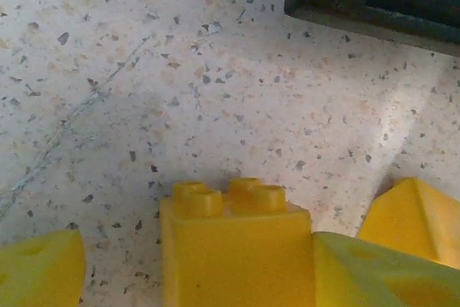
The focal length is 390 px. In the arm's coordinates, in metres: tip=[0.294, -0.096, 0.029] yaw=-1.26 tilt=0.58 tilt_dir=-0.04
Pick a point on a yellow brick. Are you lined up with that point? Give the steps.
Yellow brick: at (236, 268)
Going straight down, the gripper lands at: (194, 251)
Error right in the image ≈ 0.007 m
Error up in the image ≈ -0.002 m
Image right, in the arm's axes = (cos(yaw), sin(yaw)) = (cos(-1.26), sin(-1.26)) = (0.306, -0.952)
Image up, in the arm's axes = (-sin(yaw), cos(yaw)) = (0.952, 0.306)
Move = error right · image right + error up · image up = 0.007 · (0.306, -0.952) + (-0.002) · (0.952, 0.306) = (0.000, -0.007) m
Target = tip + move = (0.294, -0.096) + (0.000, -0.007) = (0.294, -0.103) m
Length of the move = √(0.000² + (-0.007)²) = 0.007 m
Lined up (within 0.02 m)? 0.007 < 0.02, so yes
